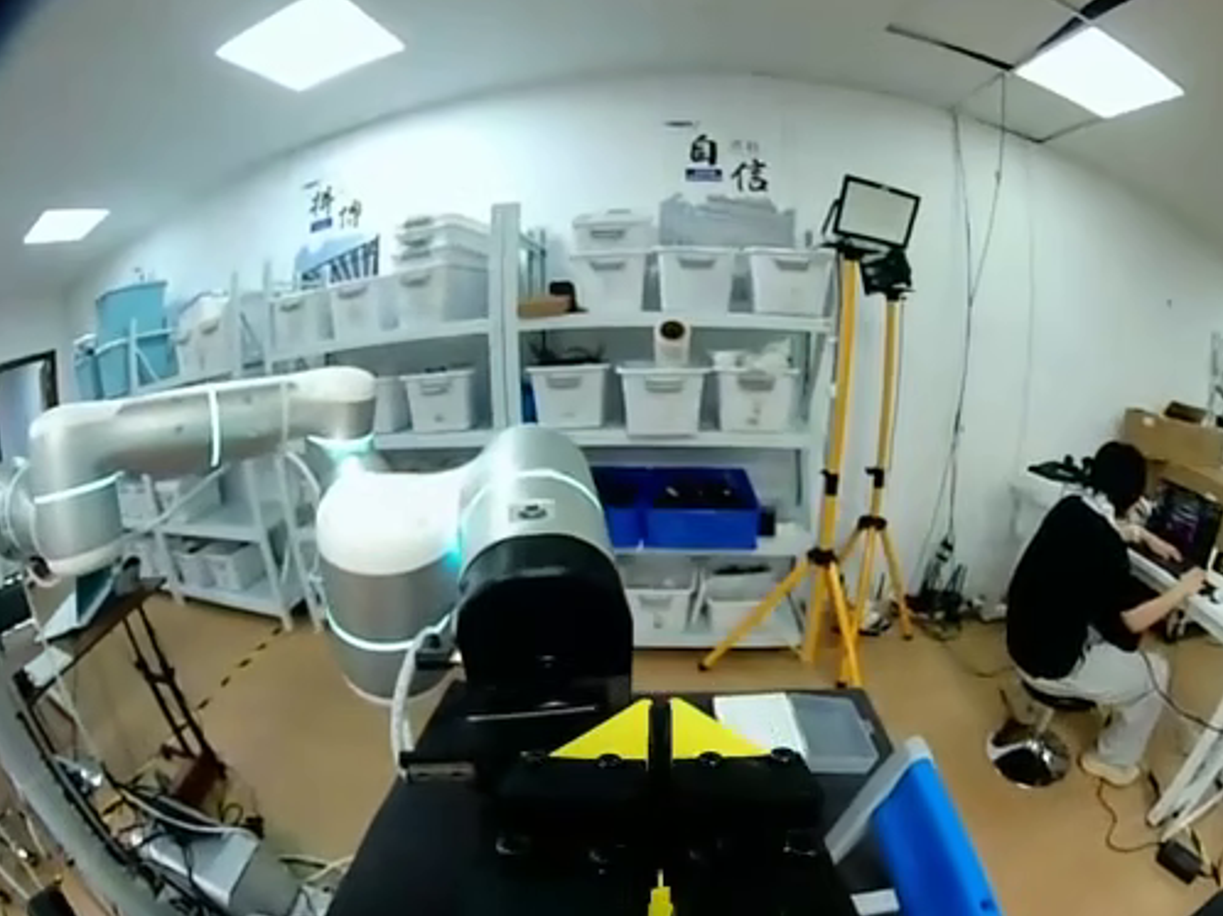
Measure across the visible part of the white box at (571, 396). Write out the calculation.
True span ≈ 25.8 cm
Edge pixels: (534, 396), (605, 396)
Span in the image = 605 − 534 = 71 px
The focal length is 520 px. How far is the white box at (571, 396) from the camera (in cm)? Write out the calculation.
Depth = focal length × true span ÷ span in the image = 520 × 25.8 ÷ 71 = 189.0 cm
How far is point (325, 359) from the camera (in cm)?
216.2
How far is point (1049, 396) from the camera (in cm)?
214.8
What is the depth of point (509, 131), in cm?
186.5
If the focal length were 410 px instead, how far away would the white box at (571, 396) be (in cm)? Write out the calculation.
Depth = focal length × true span ÷ span in the image = 410 × 25.8 ÷ 71 = 149.0 cm
